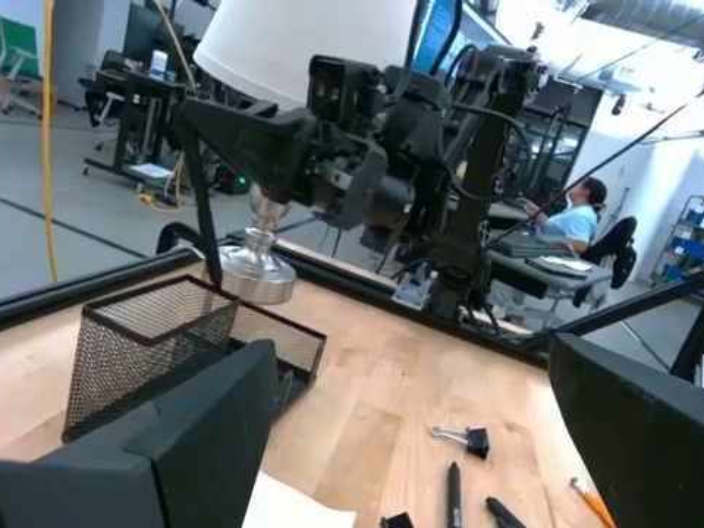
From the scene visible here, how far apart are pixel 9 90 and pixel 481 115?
5613mm

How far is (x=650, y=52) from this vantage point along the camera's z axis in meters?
4.21

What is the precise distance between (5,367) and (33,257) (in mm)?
2316

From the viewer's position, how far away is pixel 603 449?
0.08 meters

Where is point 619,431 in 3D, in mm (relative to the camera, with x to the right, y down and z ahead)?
(46, 29, 79)

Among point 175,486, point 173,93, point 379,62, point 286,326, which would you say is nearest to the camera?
point 175,486

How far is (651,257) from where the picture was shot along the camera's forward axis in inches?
171.70

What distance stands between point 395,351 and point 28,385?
38.9 centimetres

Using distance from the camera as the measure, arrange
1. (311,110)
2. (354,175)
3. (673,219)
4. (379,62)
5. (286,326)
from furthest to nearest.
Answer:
(673,219) → (379,62) → (286,326) → (311,110) → (354,175)

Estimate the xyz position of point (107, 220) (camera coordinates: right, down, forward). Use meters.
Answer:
(-1.545, -0.274, 3.042)

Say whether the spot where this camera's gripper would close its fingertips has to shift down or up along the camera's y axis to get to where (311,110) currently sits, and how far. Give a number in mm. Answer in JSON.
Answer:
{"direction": "up", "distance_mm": 132}

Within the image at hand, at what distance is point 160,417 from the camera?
0.07 metres

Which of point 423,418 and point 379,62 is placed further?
point 379,62

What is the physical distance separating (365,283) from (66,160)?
13.658 ft

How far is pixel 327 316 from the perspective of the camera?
65.1 centimetres

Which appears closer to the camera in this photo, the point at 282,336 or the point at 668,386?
the point at 668,386

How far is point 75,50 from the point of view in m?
4.72

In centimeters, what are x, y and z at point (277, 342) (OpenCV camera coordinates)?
(-7.3, 7.7, 47.0)

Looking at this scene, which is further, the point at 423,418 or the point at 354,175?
the point at 423,418

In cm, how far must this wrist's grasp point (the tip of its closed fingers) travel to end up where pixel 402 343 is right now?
54.0

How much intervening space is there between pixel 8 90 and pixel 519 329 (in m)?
5.59

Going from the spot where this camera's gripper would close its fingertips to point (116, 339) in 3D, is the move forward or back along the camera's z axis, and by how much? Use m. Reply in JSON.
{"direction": "forward", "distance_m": 0.188}

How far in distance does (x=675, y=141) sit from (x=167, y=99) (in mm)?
4341

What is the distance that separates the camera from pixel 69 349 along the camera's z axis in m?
0.41

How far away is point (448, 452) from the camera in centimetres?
43.4

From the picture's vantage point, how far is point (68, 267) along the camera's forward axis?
7.573ft

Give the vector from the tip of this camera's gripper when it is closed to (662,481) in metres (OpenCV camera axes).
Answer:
(0.034, 0.013, -0.039)
